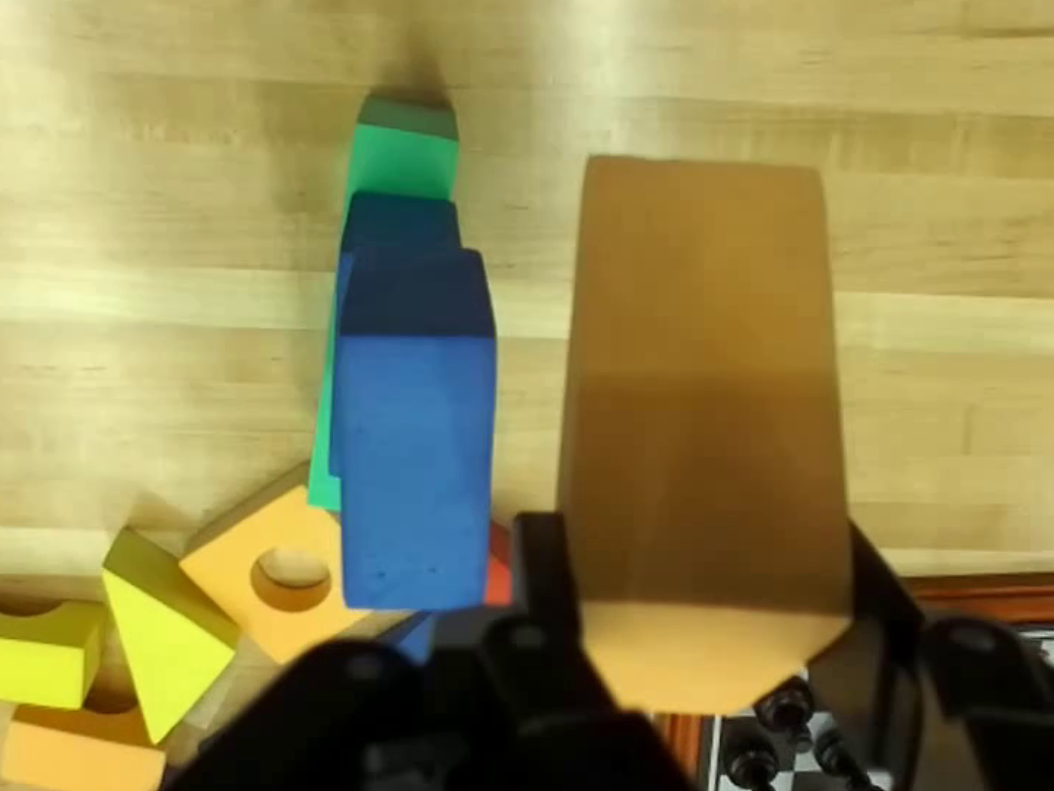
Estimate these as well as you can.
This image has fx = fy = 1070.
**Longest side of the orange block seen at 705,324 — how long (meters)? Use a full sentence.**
Lengthwise, the orange block seen at 705,324 comes in at around 0.090 m.

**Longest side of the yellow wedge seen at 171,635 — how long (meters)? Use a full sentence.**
Lengthwise, the yellow wedge seen at 171,635 comes in at around 0.080 m.

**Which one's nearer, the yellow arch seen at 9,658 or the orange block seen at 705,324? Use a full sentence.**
In the depth comparison of the yellow arch seen at 9,658 and the orange block seen at 705,324, the closer one is the orange block.

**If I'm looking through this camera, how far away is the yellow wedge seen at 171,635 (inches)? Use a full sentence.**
Looking through the camera, the yellow wedge seen at 171,635 is about 19.3 in away.

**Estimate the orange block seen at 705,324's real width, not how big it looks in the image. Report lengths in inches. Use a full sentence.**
From the image, the width of the orange block seen at 705,324 is estimated at 1.6 in.

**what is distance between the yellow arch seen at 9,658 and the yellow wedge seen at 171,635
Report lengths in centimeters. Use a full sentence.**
Between the yellow arch seen at 9,658 and the yellow wedge seen at 171,635, the distance is 7.6 cm.

